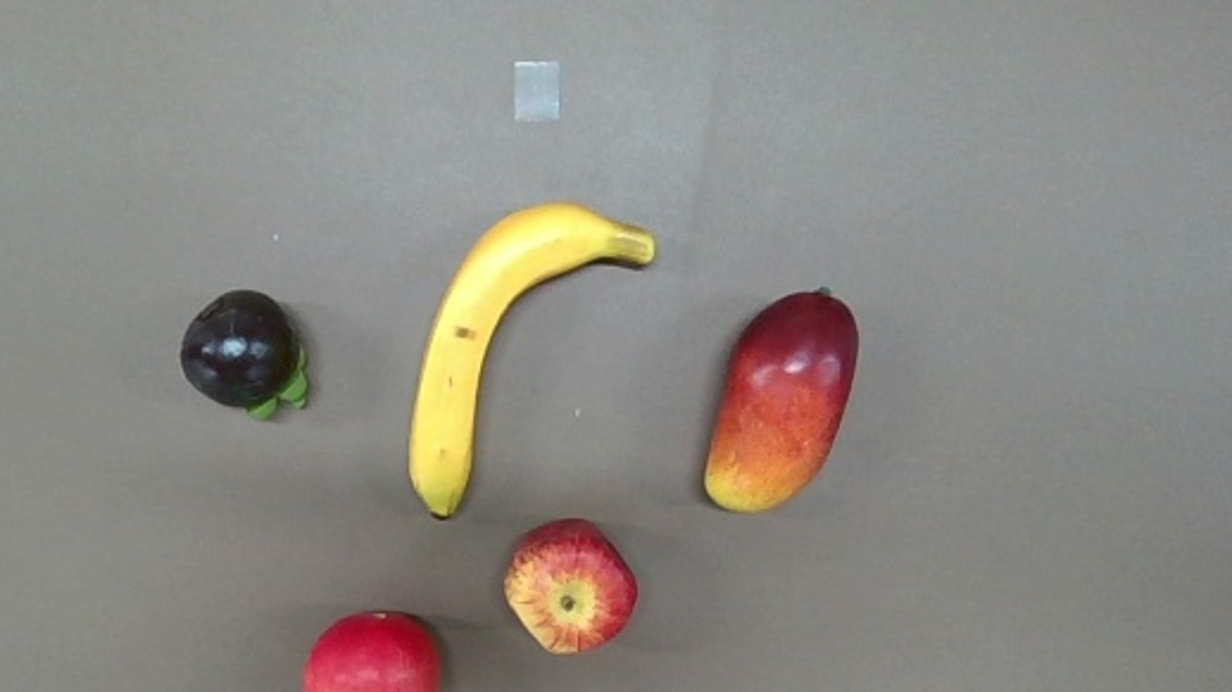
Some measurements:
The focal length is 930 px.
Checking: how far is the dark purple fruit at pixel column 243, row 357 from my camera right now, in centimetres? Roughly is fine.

Close to 48 centimetres.

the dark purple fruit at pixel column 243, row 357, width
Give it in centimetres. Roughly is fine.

I'd say 6 centimetres.

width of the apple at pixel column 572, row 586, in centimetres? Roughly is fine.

About 6 centimetres across.

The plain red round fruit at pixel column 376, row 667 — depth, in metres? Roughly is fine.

About 0.49 metres from the camera.

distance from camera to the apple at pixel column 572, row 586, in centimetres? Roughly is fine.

I'd say 48 centimetres.

